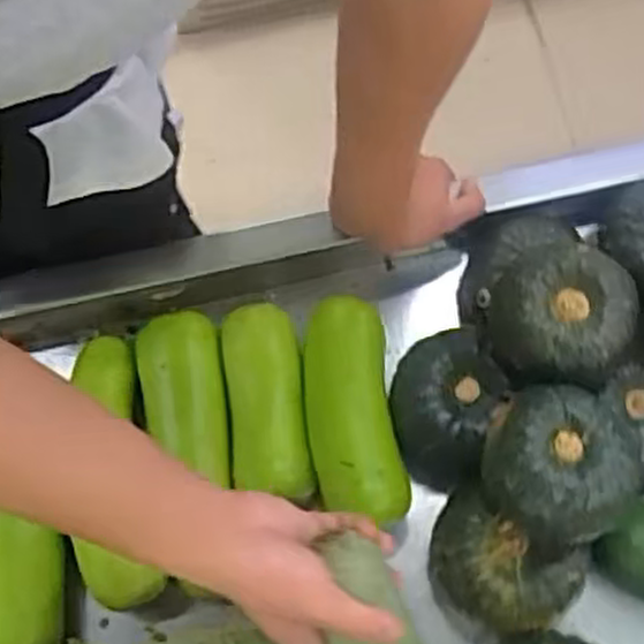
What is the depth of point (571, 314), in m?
0.603
